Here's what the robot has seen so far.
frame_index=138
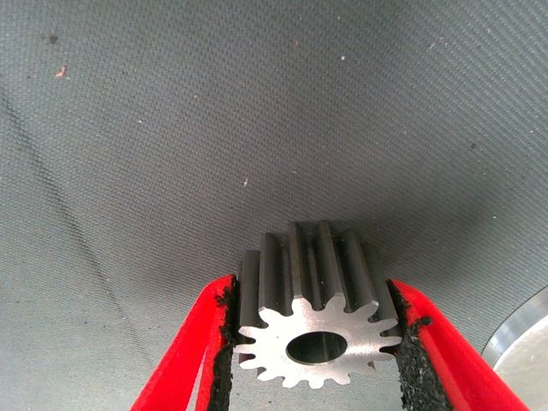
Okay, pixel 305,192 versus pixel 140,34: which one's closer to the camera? pixel 140,34
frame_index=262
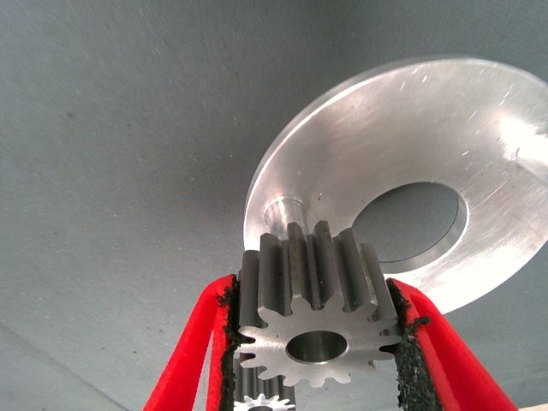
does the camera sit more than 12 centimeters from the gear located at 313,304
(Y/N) N
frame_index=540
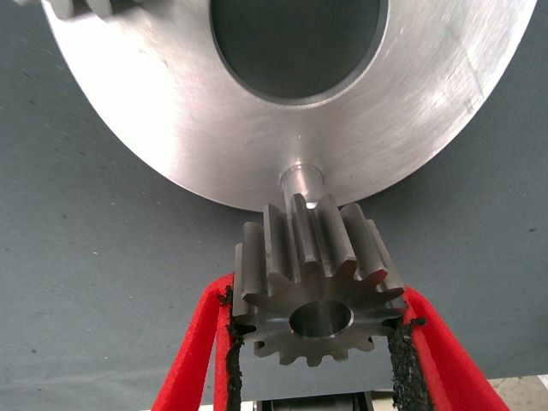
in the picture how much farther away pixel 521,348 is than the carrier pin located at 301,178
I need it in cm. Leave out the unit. 10.5
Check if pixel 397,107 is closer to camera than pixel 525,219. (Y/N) Y
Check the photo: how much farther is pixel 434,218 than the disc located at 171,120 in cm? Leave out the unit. 4.2
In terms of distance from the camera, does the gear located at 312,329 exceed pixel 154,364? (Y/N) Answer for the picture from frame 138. N
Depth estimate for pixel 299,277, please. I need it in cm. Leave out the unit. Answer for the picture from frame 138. 7.5
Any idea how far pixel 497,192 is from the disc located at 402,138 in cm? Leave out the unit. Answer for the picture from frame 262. 5.2
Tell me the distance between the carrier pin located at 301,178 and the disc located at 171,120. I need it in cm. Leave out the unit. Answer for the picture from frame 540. 4.7
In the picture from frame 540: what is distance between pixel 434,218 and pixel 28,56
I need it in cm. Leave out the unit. 16.2
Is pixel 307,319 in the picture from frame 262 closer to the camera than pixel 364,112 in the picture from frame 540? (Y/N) Y
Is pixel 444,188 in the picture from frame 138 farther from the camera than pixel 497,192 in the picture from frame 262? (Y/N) N
